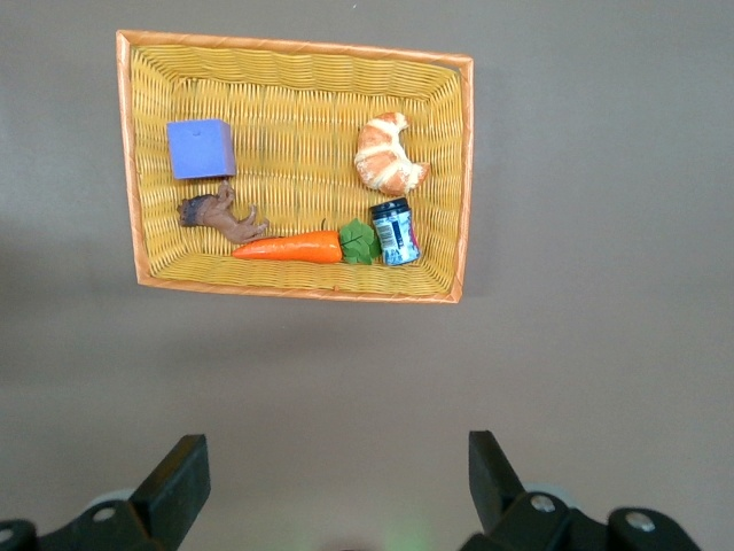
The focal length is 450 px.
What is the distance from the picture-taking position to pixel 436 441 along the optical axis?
63.7cm

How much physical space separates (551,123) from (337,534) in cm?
65.1

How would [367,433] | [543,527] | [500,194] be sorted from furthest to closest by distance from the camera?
1. [367,433]
2. [500,194]
3. [543,527]

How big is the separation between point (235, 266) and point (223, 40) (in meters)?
0.256

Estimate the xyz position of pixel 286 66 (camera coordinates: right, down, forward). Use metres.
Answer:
(-0.096, -0.242, 0.505)

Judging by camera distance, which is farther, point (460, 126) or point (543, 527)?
point (460, 126)

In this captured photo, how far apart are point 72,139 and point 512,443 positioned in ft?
2.359

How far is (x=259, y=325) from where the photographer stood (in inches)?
23.59

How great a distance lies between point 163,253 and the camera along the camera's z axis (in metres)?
0.541

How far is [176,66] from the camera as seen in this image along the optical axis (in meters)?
0.506

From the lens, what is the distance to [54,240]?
1.879 feet

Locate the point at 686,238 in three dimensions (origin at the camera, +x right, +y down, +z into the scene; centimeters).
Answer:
(43.0, -5.3, 59.7)

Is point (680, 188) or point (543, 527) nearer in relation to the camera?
point (543, 527)

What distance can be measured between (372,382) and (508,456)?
23.2 centimetres

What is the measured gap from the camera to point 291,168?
56.6 cm

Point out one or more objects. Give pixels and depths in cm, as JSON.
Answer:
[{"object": "yellow basket", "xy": [465, 172], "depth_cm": 51.7}]

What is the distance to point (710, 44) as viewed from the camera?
1.816 feet

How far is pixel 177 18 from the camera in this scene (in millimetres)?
533
